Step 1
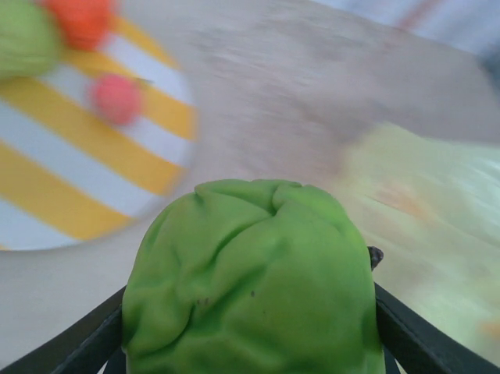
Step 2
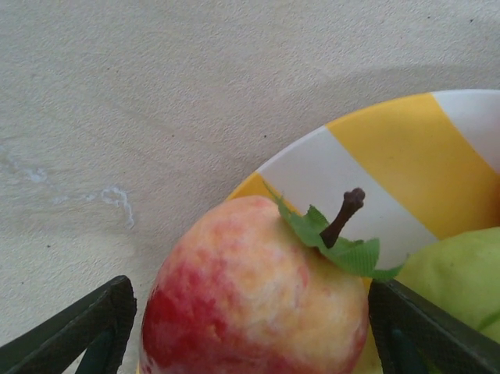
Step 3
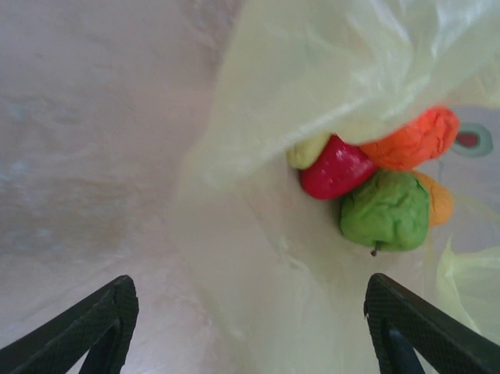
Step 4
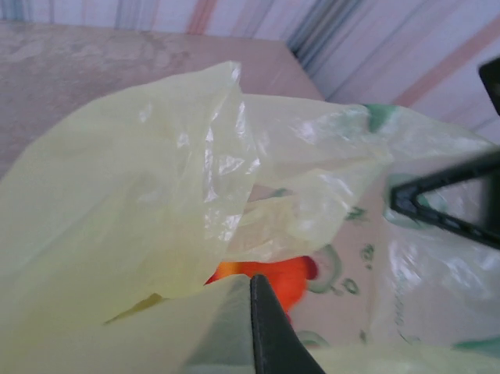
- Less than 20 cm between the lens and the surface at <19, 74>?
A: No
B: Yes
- A
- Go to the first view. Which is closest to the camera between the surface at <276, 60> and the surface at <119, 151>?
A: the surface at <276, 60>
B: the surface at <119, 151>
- B
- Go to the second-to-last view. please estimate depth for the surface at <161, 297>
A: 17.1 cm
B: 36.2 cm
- A
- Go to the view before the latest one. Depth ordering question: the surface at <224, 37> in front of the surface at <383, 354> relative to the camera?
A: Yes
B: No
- B
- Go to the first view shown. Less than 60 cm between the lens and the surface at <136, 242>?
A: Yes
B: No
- A
